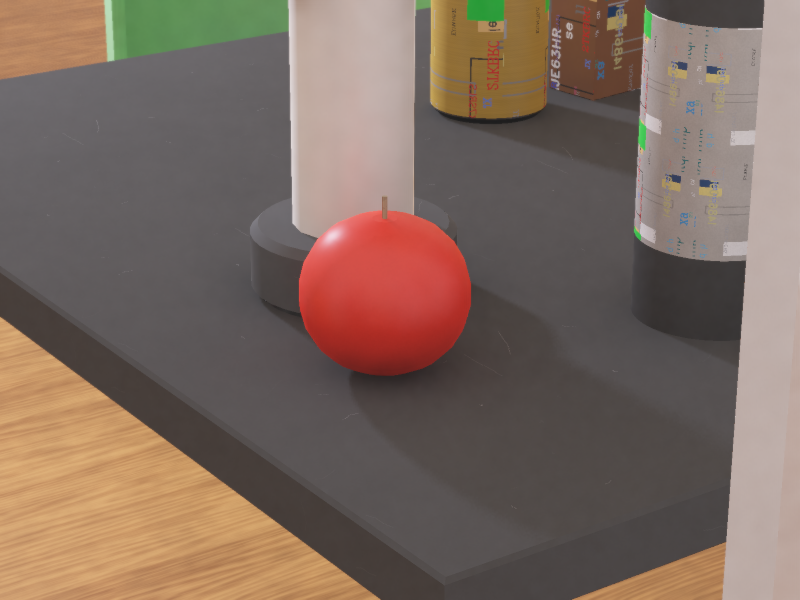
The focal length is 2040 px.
> depth of pixel <654, 237>
Options: 95.7cm | 192.4cm
95.7cm
> Estimate the distance that separates pixel <712, 109> and pixel <719, 335>.
Options: 11.0cm | 6.8cm | 17.9cm
11.0cm
> Could you work out the distance between pixel <446, 11> and pixel <418, 30>?
Options: 23.5cm | 8.5cm | 14.2cm
23.5cm
> Please identify which of pixel <719, 335> and pixel <418, 30> is nearest the camera.
Options: pixel <418, 30> | pixel <719, 335>
pixel <719, 335>
> From the camera, how far is pixel <712, 109>?
Options: 45.5cm | 91.8cm
91.8cm
